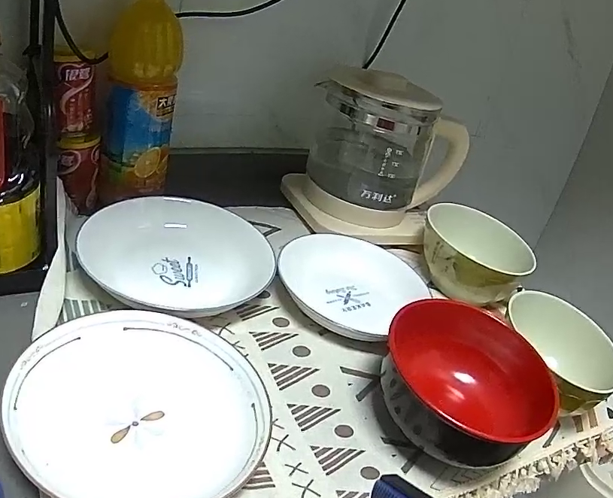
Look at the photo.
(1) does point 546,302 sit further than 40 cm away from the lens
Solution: Yes.
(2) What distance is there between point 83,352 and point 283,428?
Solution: About 17.4 cm.
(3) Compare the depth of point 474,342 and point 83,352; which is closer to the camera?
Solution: Point 83,352.
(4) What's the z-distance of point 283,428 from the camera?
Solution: About 43.6 cm.
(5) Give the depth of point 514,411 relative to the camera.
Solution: About 47.8 cm.
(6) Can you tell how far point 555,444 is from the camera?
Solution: About 52.7 cm.
